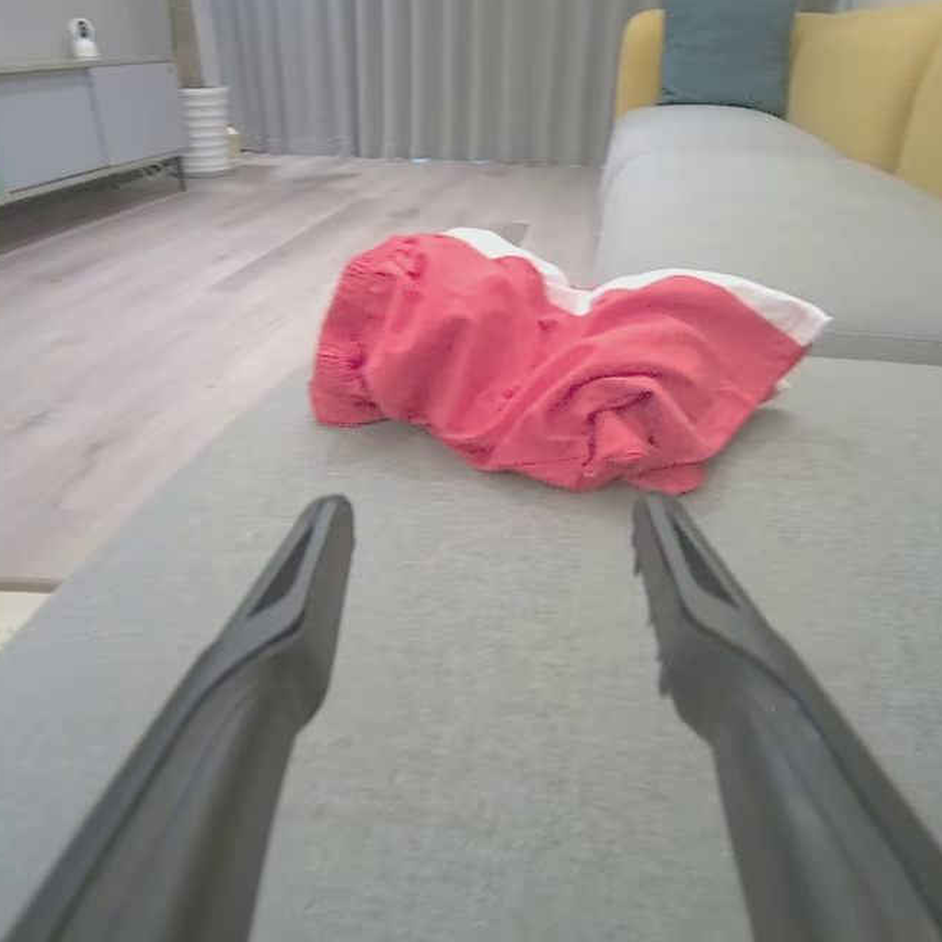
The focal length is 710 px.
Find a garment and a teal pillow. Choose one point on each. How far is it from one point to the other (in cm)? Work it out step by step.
Garment: pixel (582, 388), depth ≈ 32.7 cm
Teal pillow: pixel (729, 20), depth ≈ 247.5 cm
Difference across the image ≈ 172.3 cm
Depth difference = 247.5 − 32.7 = 214.8 cm
Distance = √(difference across the image² + depth difference²) = √(172.3² + 214.8²) = 275.4 cm
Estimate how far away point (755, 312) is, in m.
0.374
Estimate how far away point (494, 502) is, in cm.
33.5
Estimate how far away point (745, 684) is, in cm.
7.2
